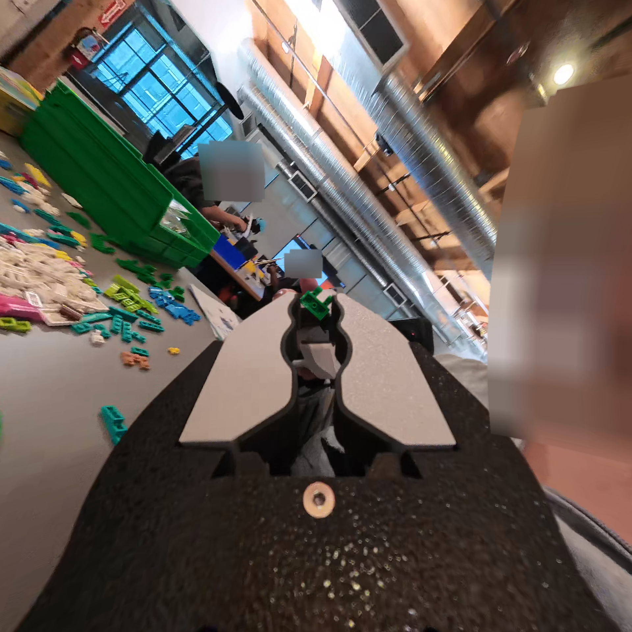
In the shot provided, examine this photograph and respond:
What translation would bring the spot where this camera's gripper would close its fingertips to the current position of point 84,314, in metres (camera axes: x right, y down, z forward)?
(-0.218, 0.008, 0.105)

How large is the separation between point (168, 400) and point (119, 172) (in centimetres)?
53.0

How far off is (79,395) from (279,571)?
0.21 m

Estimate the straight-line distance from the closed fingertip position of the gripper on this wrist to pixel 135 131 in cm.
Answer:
602.1

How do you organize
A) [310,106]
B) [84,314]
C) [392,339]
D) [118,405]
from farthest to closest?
1. [310,106]
2. [84,314]
3. [118,405]
4. [392,339]

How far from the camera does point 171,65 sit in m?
4.63

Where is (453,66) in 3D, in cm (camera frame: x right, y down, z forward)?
(114.5, -207.2, 220.4)

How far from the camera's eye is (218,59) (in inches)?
155.07

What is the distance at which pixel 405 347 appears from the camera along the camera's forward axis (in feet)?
0.30

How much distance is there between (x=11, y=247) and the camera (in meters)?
0.24

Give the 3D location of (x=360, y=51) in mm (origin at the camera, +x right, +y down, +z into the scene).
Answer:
(354, -2084, 2086)

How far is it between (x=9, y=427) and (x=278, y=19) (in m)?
5.37

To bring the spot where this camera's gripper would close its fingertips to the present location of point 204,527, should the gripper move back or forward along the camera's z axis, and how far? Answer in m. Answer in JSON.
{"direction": "back", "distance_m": 0.098}

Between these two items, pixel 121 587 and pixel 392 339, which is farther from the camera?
pixel 392 339

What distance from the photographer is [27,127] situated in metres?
0.45

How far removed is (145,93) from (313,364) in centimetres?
667.4

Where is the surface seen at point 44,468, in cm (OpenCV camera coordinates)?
(-14.1, 8.0, 13.8)

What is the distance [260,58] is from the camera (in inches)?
157.90

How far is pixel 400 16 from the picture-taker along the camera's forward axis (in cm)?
254.7

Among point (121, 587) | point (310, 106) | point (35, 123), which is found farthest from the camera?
point (310, 106)

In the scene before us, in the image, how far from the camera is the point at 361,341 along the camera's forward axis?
95mm

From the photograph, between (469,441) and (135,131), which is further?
(135,131)

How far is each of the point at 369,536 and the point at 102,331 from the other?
0.29 meters

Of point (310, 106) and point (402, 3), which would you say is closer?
point (402, 3)

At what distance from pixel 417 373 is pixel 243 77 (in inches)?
244.10

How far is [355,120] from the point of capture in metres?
4.08

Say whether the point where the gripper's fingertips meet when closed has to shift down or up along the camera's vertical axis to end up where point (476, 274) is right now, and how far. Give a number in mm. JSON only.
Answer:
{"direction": "up", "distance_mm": 689}
